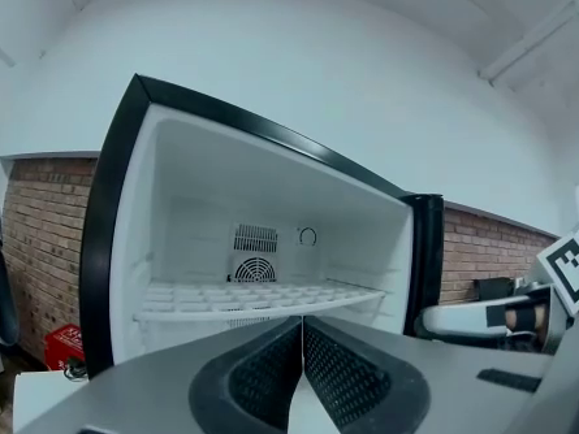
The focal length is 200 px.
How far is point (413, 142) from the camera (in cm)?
88.4
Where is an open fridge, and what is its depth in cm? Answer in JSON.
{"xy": [264, 218], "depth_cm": 37.8}
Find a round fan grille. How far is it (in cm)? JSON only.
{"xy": [253, 272], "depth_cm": 35.2}
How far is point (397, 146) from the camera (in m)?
0.862
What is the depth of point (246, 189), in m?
0.257
